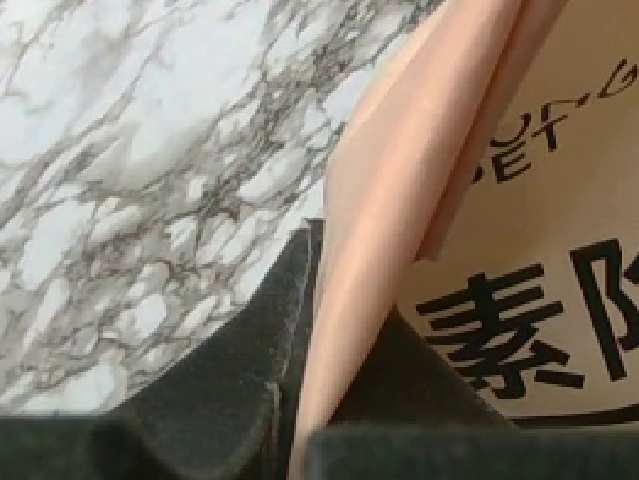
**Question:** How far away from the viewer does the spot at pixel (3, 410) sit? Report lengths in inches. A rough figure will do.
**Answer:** 20 inches

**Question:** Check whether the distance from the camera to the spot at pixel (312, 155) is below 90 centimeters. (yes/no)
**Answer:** yes

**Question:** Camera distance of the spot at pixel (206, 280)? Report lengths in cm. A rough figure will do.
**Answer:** 47 centimeters

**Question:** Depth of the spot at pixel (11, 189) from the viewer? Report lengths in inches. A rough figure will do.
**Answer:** 23 inches

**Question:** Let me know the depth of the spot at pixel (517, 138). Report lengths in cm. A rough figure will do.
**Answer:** 15 centimeters

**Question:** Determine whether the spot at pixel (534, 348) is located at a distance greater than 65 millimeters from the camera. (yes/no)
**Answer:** yes

